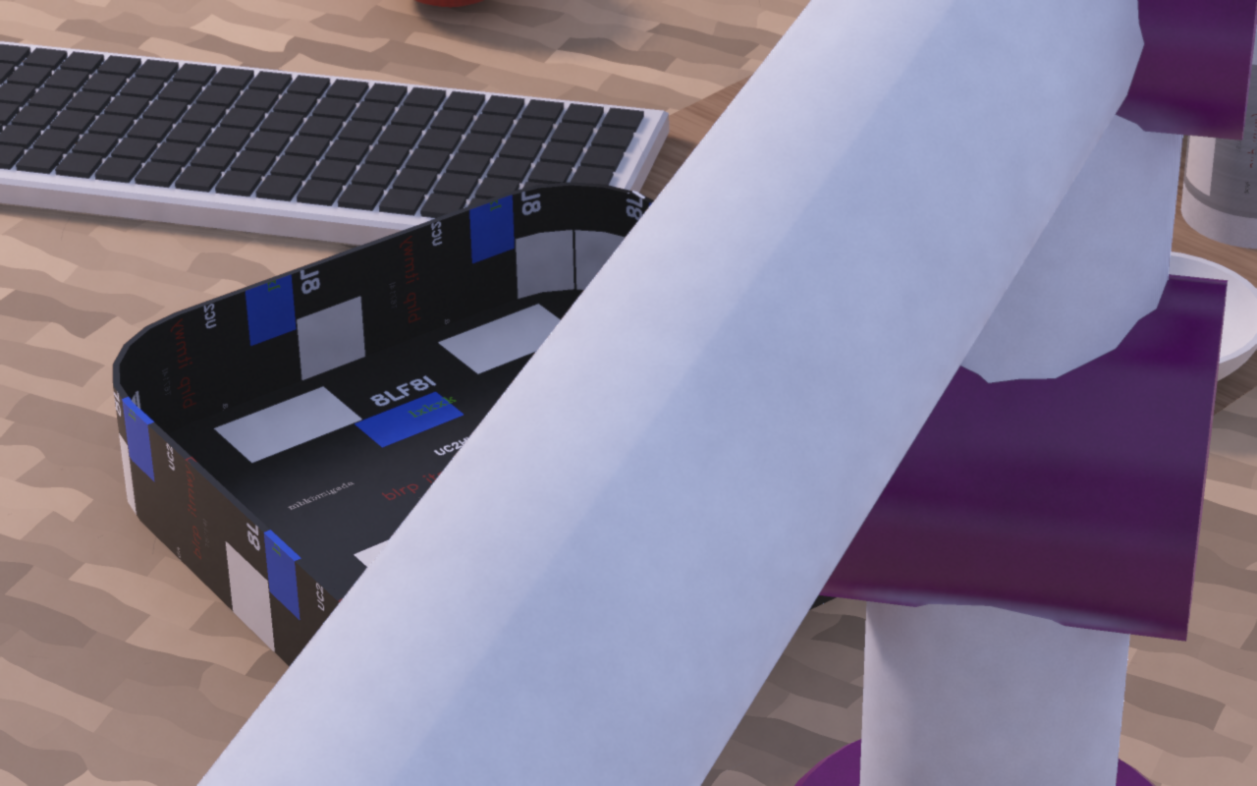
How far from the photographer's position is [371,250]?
121.8cm

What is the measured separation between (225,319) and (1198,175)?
42.9cm

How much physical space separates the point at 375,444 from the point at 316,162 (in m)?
0.21

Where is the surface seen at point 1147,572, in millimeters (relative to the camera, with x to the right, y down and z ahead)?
(139, 48, 810)

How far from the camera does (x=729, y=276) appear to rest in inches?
24.78

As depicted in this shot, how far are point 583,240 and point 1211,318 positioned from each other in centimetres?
49.1

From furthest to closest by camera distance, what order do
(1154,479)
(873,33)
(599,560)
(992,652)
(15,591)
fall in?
1. (15,591)
2. (992,652)
3. (1154,479)
4. (873,33)
5. (599,560)

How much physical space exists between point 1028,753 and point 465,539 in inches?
13.42

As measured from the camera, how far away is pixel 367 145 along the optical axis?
1.36m

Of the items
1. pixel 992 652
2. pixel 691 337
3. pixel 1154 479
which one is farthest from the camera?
pixel 992 652

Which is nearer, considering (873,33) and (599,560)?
(599,560)

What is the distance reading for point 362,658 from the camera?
0.55m

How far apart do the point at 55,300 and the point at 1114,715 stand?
575 millimetres

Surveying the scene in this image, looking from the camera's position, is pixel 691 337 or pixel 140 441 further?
pixel 140 441

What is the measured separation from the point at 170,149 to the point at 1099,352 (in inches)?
25.78

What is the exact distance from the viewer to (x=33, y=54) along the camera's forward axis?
1.45 meters

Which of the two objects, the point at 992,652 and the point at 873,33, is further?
the point at 992,652

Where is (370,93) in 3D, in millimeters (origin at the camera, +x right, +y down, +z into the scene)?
(-120, -139, 1406)

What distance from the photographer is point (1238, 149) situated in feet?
4.22

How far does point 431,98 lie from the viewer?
140.1cm

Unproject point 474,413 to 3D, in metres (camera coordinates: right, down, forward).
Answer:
(-0.061, 0.008, 1.205)

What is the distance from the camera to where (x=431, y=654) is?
54.8 cm

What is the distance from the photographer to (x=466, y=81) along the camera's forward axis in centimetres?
145.4
